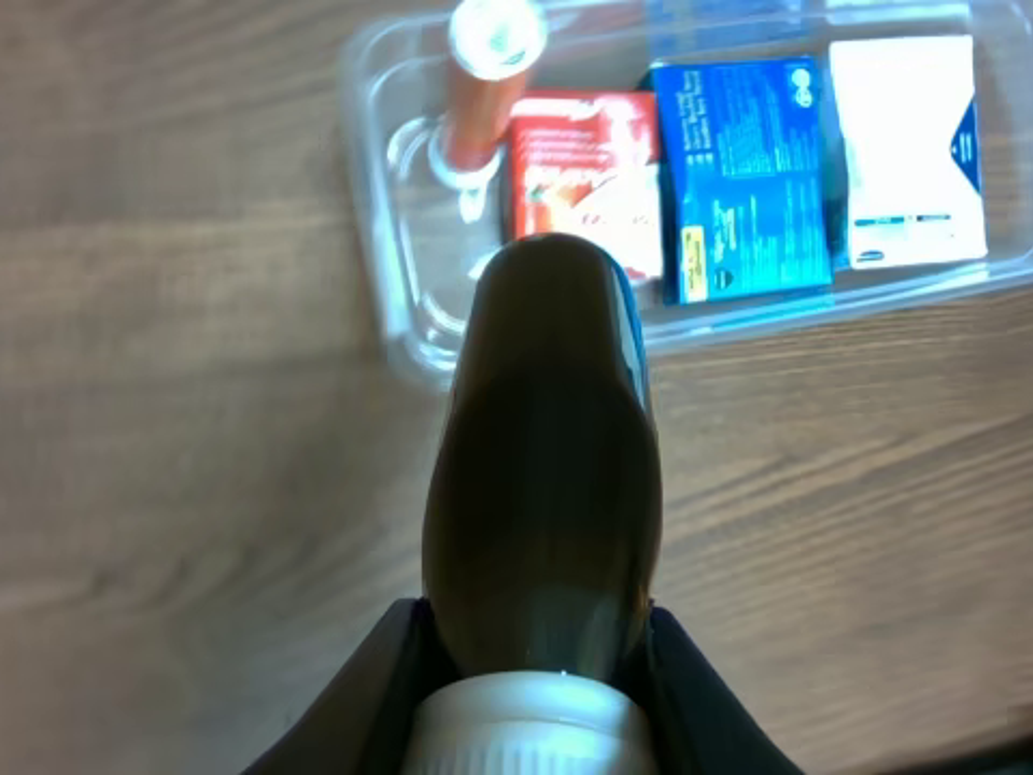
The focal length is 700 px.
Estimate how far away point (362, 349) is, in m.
0.35
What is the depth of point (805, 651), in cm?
40.3
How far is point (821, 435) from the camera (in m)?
0.39
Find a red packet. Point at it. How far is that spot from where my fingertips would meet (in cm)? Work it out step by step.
Where the fingertips would meet: at (521, 637), depth ~ 9.5 cm
Red packet: at (584, 132), depth ~ 32.2 cm
Forward = object depth - fingertip depth = 32.2 - 9.5 = 22.7 cm
Right of the fingertips ~ 2.7 cm
Down from the fingertips ~ -15.2 cm
Total distance = sqrt(forward**2 + right**2 + down**2) = sqrt(22.7**2 + 2.7**2 + (-15.2)**2) = 27.5 cm
